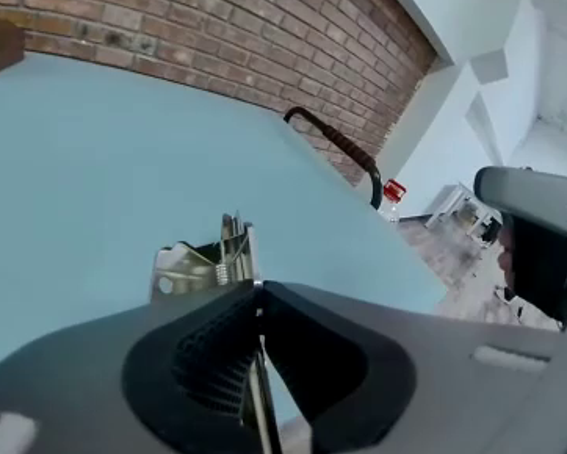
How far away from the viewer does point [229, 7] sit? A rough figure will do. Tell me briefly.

Relative to the camera, point [229, 7] sits at a depth of 0.48 m.

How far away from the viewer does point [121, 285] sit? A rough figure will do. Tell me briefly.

Relative to the camera, point [121, 285] sits at a depth of 0.18 m.

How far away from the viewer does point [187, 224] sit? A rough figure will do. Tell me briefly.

Relative to the camera, point [187, 224] sits at a depth of 0.26 m.

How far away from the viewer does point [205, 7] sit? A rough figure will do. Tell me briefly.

Relative to the camera, point [205, 7] sits at a depth of 0.45 m.

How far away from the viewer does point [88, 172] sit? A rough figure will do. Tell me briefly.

Relative to the camera, point [88, 172] sits at a depth of 0.23 m.

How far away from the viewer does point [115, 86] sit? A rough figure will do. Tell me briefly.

Relative to the camera, point [115, 86] sits at a depth of 0.39 m.

